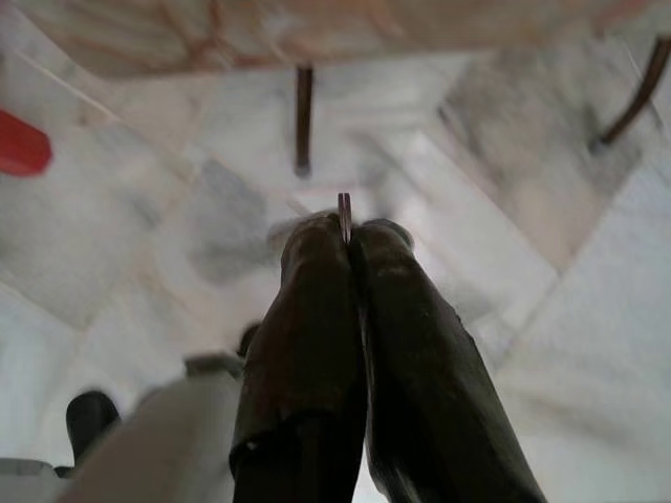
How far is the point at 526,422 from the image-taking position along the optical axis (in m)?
0.670

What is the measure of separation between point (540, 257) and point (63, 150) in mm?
788

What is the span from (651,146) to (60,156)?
953mm

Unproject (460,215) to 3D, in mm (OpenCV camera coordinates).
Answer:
(205, -49, 682)

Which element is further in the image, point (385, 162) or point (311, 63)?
point (385, 162)

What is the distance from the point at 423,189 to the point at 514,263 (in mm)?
190

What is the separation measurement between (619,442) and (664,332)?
0.192m

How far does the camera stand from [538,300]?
67.9 centimetres

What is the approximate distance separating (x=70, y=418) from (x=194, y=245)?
0.325 meters

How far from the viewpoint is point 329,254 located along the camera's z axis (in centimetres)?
7.3

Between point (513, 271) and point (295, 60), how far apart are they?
0.478 metres

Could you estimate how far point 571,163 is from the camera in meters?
0.687

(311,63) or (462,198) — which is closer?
(311,63)

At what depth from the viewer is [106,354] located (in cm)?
65.7

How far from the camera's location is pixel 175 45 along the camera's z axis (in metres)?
0.372

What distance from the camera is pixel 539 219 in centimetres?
68.4

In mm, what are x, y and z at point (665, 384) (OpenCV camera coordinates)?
(535, 224, 677)

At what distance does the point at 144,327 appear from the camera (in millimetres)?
660

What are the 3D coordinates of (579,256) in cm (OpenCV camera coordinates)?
(39.9, 1.7, 68.2)

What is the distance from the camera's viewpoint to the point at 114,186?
0.673 m
